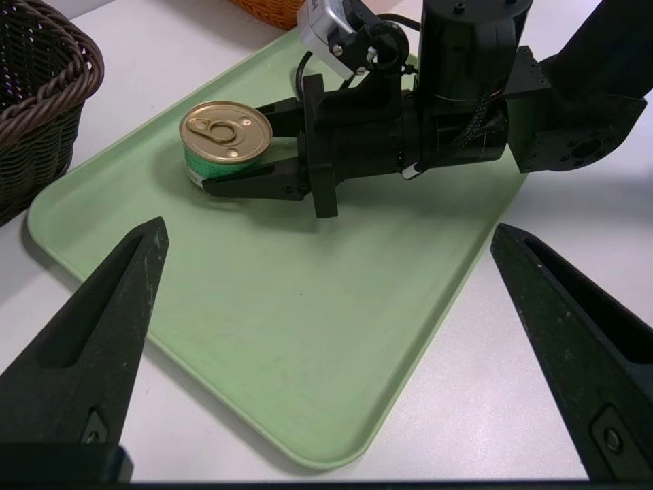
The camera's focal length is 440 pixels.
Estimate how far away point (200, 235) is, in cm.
31.4
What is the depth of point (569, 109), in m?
0.270
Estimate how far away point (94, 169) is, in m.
0.324
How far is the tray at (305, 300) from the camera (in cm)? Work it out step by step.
Physical size: about 27.3 cm
Edges: (119, 141), (436, 328)
Size in the image = sqrt((436 - 119)^2 + (328 - 141)^2) = 368 px
Depth = focal length * physical size / size in the image = 440 * 27.3 / 368 = 32.6 cm
